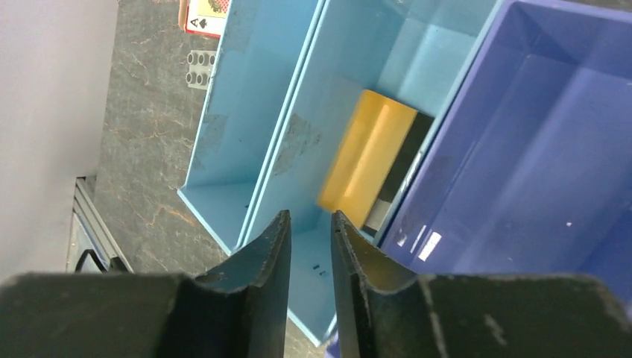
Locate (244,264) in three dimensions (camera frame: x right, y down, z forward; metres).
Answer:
(-0.019, 0.023, 0.086)

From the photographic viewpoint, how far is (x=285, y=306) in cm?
12.6

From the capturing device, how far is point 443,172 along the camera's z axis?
5.73 inches

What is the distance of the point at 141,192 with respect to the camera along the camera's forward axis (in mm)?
446

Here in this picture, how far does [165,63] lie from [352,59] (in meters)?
0.295

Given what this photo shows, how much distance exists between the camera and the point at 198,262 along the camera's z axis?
366 mm

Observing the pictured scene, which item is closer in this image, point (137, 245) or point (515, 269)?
point (515, 269)

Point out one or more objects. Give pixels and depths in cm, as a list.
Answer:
- tan card (367, 159): 21.0 cm

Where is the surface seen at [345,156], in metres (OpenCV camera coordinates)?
(0.021, -0.015, 0.213)

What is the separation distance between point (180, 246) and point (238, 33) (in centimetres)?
28.0

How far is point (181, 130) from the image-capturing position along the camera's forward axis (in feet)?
1.207

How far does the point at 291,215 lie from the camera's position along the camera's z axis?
0.697 ft

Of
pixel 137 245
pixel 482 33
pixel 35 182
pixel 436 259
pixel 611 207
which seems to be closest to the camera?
pixel 482 33

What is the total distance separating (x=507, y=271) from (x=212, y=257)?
0.280 m

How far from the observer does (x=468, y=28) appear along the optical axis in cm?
16.4

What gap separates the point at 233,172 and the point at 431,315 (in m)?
0.233

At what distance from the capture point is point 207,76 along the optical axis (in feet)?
0.858

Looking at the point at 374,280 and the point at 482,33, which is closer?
the point at 374,280
